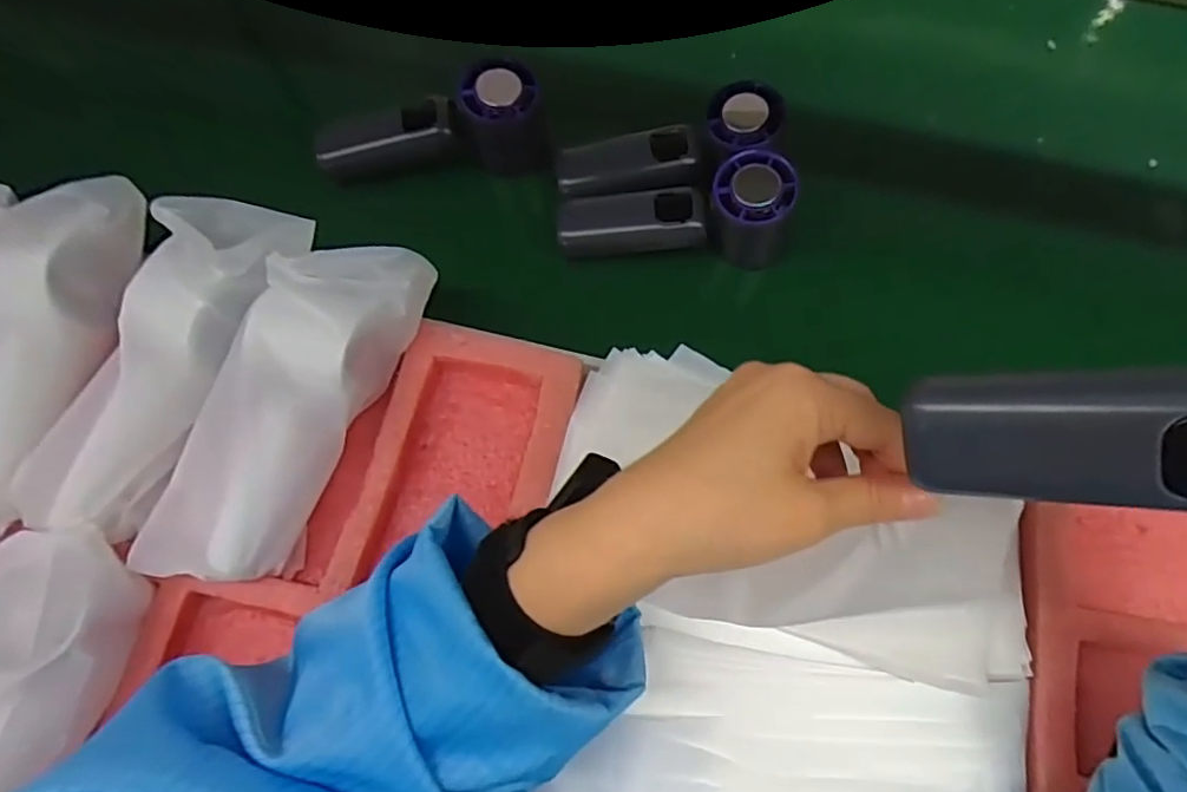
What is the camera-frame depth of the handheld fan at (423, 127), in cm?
45.4
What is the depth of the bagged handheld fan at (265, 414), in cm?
36.8
